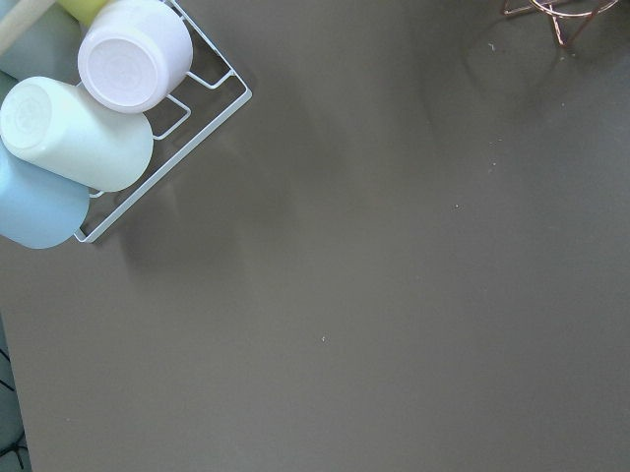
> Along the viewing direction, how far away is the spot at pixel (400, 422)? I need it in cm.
41.1 centimetres.
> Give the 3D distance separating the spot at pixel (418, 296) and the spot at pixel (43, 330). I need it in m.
0.382 metres.
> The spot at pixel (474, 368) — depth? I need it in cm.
40.2 centimetres.
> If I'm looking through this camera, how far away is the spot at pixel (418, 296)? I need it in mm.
412 millimetres.
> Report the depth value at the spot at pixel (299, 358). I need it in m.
0.428 metres.
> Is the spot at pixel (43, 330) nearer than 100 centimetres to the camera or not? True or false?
True.
